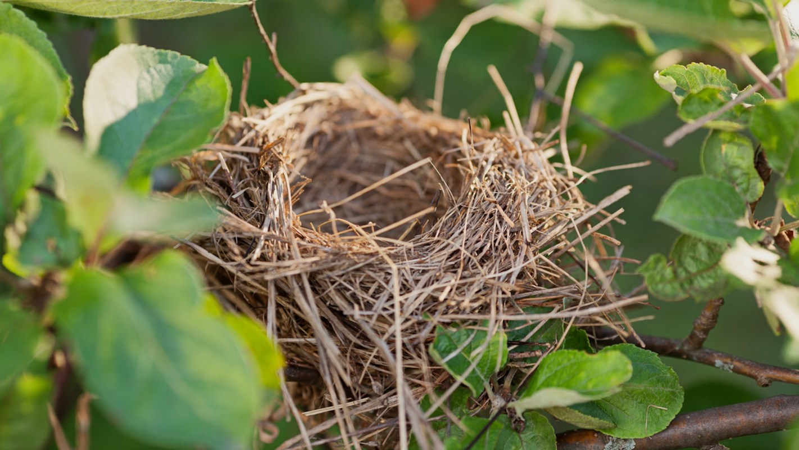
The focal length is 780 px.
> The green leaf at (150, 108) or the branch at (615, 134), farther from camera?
The branch.
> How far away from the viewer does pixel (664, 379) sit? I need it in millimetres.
205 millimetres.
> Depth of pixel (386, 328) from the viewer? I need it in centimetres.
21 centimetres.
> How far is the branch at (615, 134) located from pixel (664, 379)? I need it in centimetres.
10 centimetres.
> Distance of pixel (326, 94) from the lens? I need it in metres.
0.30 metres.
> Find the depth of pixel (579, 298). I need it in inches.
9 inches.
